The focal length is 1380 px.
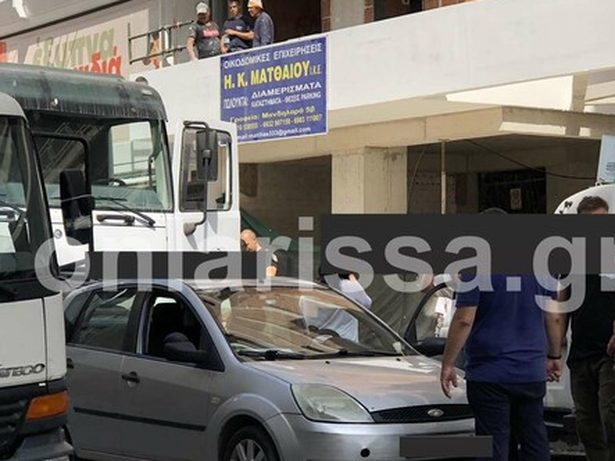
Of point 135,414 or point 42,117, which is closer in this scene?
point 135,414

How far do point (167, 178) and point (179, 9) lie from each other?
11.6 metres

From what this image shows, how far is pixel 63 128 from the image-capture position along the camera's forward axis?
13.3 m

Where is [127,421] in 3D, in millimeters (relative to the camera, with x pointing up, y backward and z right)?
(-1303, -9411, -1232)

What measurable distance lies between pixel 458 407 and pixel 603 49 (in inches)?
281

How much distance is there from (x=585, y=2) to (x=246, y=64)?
20.2ft

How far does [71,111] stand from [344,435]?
6123 millimetres

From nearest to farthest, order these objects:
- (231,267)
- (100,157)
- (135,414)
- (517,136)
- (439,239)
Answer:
1. (439,239)
2. (135,414)
3. (231,267)
4. (100,157)
5. (517,136)

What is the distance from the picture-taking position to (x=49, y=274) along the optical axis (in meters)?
6.82

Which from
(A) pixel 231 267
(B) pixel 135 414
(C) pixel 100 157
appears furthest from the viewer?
(C) pixel 100 157

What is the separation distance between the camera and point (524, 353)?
26.9 feet

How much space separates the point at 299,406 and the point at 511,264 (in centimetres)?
154

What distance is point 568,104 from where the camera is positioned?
17436 millimetres

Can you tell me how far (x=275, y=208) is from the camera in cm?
2481

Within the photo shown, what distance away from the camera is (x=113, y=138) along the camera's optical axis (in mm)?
13552

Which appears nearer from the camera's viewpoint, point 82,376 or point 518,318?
point 518,318

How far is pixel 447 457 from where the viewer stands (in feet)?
27.3

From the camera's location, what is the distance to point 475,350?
8242 mm

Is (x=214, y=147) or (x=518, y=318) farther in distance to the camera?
(x=214, y=147)

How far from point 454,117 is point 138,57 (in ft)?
29.6

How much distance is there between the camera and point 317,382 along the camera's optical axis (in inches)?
332

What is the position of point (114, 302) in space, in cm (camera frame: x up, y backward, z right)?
(-52, -1003, -140)

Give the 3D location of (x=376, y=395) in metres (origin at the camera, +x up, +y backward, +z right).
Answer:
(-1.01, -8.42, 0.43)
